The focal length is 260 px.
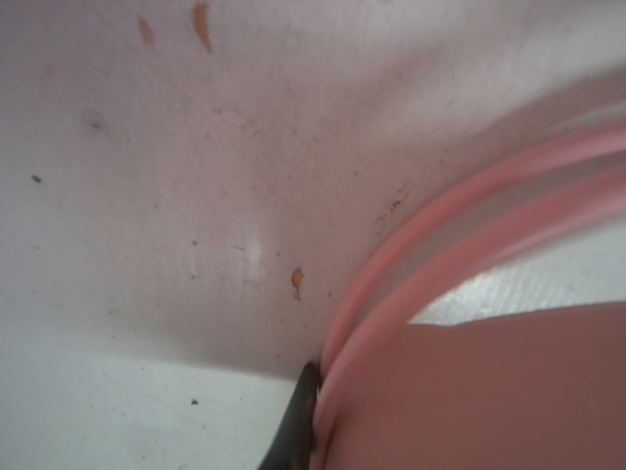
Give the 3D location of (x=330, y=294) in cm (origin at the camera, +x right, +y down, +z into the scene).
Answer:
(0.6, 1.8, 8.3)

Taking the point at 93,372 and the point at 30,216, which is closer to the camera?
the point at 30,216

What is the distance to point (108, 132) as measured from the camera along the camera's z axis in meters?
0.069

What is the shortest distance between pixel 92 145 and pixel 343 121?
0.063 m

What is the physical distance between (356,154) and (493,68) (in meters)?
0.035

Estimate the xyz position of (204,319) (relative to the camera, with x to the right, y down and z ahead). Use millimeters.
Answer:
(-35, 26, 90)

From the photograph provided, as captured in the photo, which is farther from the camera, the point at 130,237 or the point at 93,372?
the point at 93,372

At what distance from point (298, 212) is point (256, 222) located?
12mm

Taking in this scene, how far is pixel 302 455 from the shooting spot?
2.44 inches

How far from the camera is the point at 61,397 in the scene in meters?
0.111

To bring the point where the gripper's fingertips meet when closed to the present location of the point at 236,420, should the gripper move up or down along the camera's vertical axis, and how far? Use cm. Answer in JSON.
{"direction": "down", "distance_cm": 2.1}

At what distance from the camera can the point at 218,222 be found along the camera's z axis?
0.076 meters

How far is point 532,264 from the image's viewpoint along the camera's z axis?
0.073 metres

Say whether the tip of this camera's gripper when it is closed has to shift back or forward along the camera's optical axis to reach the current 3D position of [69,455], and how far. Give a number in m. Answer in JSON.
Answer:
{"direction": "forward", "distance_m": 0.032}

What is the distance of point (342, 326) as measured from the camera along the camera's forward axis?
85 mm

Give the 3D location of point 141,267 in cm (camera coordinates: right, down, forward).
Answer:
(-5.1, 0.9, 8.4)

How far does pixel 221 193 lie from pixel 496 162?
0.072 meters

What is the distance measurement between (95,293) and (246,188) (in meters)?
0.061

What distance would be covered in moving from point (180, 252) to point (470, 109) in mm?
85

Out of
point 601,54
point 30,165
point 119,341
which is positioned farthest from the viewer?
point 119,341

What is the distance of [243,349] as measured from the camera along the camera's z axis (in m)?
0.095

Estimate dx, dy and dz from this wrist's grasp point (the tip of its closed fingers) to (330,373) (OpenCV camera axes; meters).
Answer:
(0.000, -0.009, -0.012)

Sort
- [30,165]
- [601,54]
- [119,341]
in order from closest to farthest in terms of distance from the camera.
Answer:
[601,54], [30,165], [119,341]

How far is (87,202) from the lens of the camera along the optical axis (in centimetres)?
7.6

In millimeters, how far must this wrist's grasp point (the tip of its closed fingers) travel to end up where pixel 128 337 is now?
71

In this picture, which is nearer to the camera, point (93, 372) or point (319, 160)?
point (319, 160)

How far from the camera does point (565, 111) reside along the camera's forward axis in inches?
2.24
